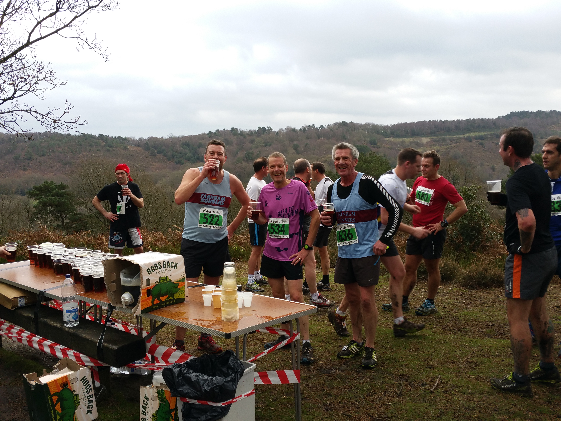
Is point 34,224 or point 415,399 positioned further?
point 34,224

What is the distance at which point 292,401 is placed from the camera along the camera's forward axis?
3.43 meters

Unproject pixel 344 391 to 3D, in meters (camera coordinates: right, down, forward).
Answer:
(0.55, 1.56, 3.54)

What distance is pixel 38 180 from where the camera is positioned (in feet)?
80.3

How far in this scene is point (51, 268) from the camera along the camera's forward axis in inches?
182

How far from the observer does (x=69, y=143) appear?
36562 mm

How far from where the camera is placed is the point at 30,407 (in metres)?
2.93

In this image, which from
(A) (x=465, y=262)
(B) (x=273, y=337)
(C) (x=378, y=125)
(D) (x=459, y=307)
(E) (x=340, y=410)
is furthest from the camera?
(C) (x=378, y=125)

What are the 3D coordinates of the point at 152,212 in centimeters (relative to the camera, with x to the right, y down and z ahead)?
(-737, 11, 2364)

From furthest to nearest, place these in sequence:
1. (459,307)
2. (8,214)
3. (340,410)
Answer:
1. (8,214)
2. (459,307)
3. (340,410)

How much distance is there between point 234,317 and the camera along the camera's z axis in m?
2.74

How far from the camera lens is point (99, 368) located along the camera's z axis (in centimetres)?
354

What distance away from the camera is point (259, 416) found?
10.5 ft

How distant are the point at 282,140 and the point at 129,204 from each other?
43.0 meters

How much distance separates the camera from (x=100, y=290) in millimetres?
3520

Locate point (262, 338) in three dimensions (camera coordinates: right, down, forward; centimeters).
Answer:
(-21, 156, 501)

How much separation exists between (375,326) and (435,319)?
6.54 ft

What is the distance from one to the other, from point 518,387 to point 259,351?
251 centimetres

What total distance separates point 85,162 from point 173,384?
24743 mm

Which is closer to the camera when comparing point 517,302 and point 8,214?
point 517,302

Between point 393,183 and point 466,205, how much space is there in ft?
16.5

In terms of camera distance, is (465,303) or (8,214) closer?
(465,303)

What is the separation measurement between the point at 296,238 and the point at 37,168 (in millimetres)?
30989
